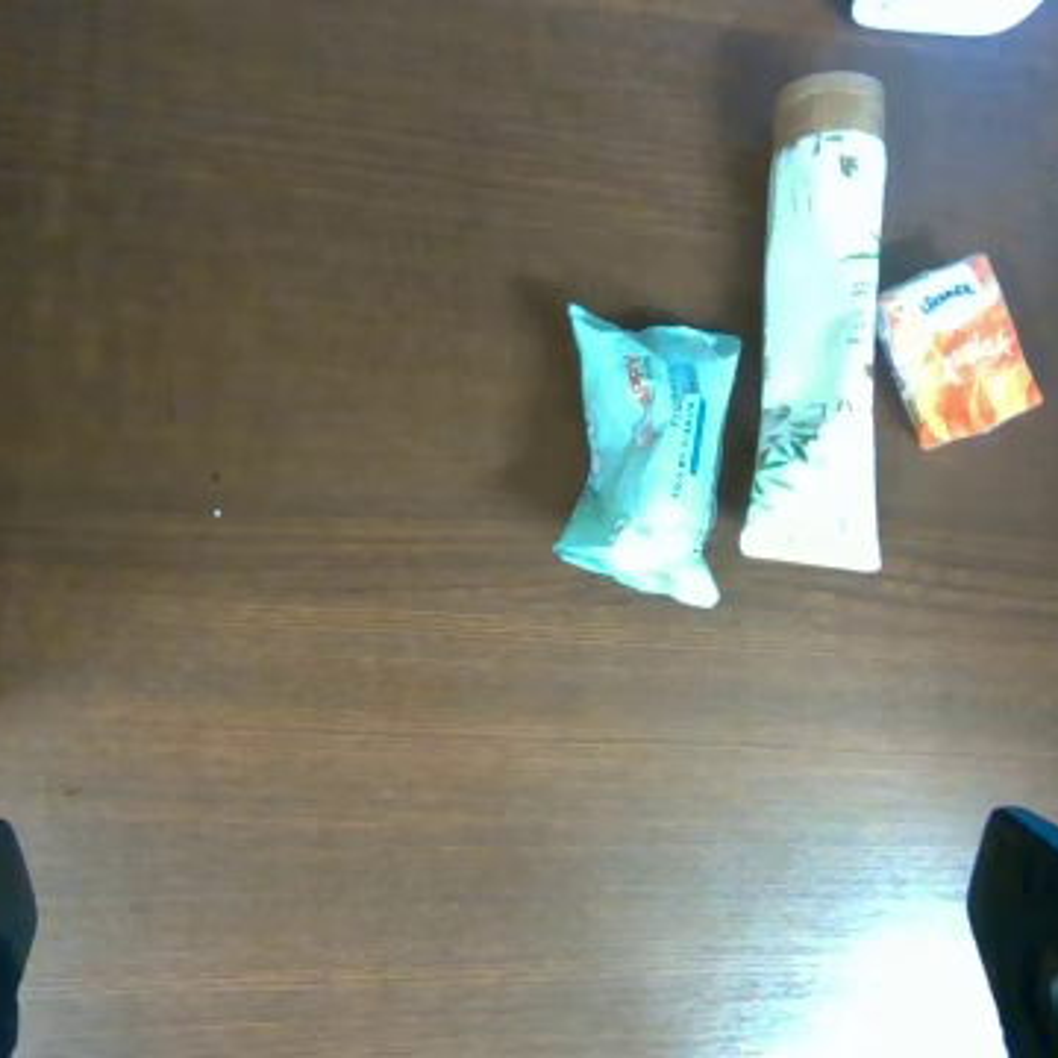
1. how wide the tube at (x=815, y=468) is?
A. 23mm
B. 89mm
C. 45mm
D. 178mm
C. 45mm
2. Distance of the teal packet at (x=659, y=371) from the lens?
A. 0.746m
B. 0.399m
B. 0.399m
